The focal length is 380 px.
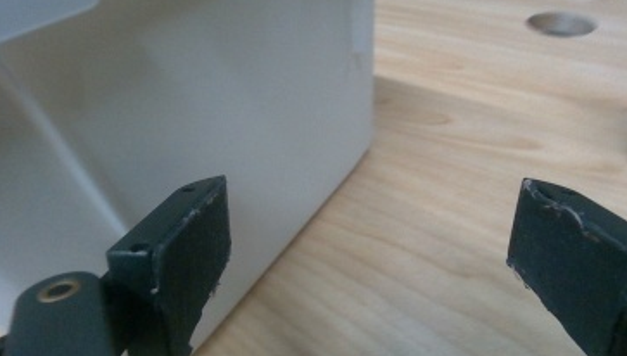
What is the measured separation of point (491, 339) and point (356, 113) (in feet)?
0.349

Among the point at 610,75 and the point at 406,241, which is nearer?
the point at 406,241

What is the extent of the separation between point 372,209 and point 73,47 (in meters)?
0.135

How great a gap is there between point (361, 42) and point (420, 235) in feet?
0.280

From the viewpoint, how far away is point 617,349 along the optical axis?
0.063 meters

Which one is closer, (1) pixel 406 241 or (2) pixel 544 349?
(2) pixel 544 349

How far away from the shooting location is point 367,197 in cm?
18.2

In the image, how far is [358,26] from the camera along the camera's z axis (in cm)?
14.4

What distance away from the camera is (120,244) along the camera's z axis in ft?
0.211

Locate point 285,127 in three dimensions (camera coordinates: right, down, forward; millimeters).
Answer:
(-9, -18, 131)

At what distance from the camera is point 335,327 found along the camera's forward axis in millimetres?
138

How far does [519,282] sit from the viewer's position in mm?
141

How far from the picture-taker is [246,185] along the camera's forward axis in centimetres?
11.4

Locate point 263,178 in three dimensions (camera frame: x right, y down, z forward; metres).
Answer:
(-0.017, 0.000, 0.131)

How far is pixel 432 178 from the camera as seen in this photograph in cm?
18.6

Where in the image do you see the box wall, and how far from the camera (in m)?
[227, 87], 0.102 m

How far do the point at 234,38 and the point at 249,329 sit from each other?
0.102m

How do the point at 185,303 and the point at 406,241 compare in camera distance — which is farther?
the point at 406,241
